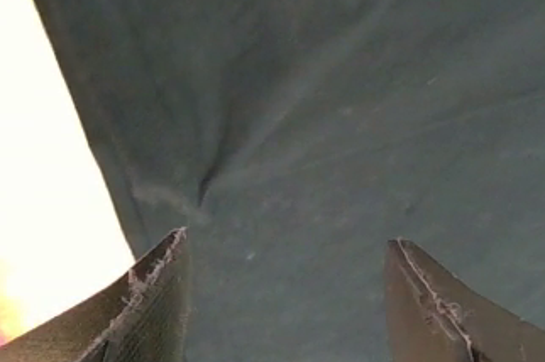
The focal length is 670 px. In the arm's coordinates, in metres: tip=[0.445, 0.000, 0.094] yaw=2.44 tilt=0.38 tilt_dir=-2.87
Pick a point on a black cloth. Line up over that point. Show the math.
Black cloth: at (474, 10)
Going straight down, the gripper lands at: (238, 90)
Gap right in the picture ≈ 0.079 m
Gap up in the picture ≈ 0.021 m
Picture right, in the arm's axes = (cos(yaw), sin(yaw)) = (cos(2.44), sin(2.44)) = (-0.764, 0.645)
Picture up, in the arm's axes = (-sin(yaw), cos(yaw)) = (-0.645, -0.764)
Move = gap right · picture right + gap up · picture up = 0.079 · (-0.764, 0.645) + 0.021 · (-0.645, -0.764) = (-0.074, 0.035) m
New position = tip + move = (0.445, 0.000) + (-0.074, 0.035) = (0.371, 0.035) m
Length of the move = √((-0.074)² + 0.035²) = 0.082 m
Lined up to begin with (within 0.02 m)? 0.082 ≥ 0.02, so no
